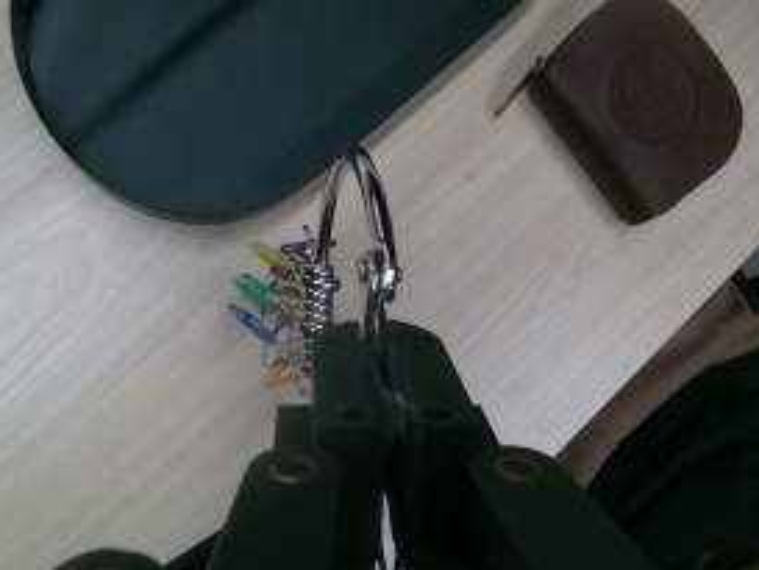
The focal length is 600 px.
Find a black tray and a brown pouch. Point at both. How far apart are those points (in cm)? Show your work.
Black tray: at (204, 98), depth ≈ 28.2 cm
Brown pouch: at (635, 95), depth ≈ 30.6 cm
Offset in the image plane ≈ 21.6 cm
Depth offset = 30.6 - 28.2 = 2.4 cm
Straight-line distance = √(offset in the image plane² + depth offset²) = √(21.6² + 2.4²) = 21.7 cm
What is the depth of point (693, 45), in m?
0.311
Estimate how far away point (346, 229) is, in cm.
30.2
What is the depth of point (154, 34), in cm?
27.5
